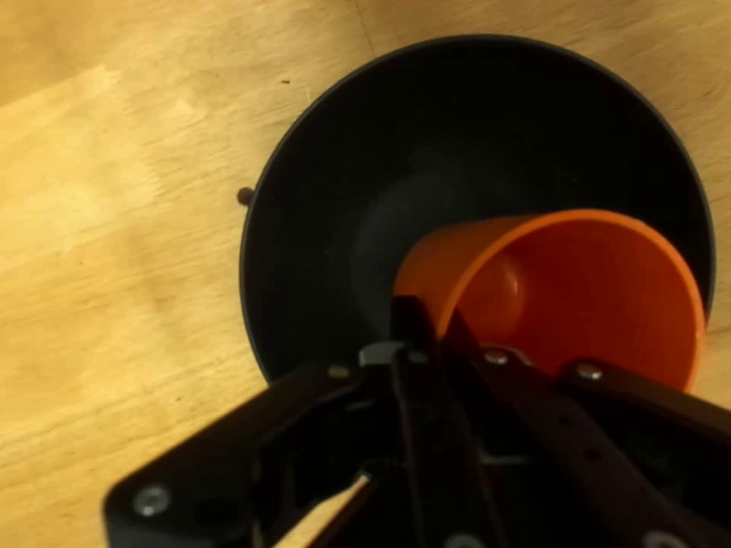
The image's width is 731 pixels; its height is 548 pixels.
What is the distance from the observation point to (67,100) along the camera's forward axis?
27.1cm

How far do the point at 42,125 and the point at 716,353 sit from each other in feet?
1.149

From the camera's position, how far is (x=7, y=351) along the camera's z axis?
0.286m

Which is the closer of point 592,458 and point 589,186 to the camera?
point 592,458

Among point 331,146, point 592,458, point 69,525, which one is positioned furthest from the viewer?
point 69,525

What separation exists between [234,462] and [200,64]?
0.229m

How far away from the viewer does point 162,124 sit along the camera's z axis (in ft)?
0.891

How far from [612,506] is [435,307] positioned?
0.282 ft

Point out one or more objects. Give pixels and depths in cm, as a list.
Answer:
- cup (582, 289): 21.1 cm
- bowl (331, 182): 24.6 cm

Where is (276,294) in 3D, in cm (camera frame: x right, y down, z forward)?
(-3.8, 0.9, 23.4)

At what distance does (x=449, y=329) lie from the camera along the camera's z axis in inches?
5.92

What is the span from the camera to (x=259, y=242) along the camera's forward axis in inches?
8.60

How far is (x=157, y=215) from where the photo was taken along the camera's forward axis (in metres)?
0.277

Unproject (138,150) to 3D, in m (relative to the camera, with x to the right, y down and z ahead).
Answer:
(-0.114, -0.062, 0.273)

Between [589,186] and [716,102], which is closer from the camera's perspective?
[589,186]

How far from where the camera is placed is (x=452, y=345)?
14.4 cm

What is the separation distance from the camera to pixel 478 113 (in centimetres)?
24.0

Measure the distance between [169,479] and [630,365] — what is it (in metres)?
0.153
